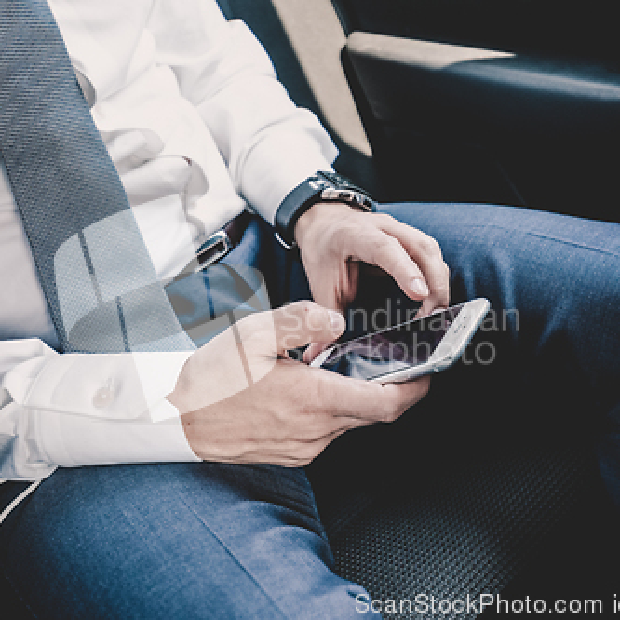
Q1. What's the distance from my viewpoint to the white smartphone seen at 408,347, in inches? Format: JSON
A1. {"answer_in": 19.9}

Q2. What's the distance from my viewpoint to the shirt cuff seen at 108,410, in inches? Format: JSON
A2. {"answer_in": 17.6}

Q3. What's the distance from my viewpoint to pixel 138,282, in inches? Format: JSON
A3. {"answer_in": 19.6}

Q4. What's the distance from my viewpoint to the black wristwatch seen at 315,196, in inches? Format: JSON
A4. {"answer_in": 23.3}

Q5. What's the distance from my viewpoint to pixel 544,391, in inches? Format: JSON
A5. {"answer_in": 20.9}

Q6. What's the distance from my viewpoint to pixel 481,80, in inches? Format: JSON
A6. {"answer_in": 27.1}

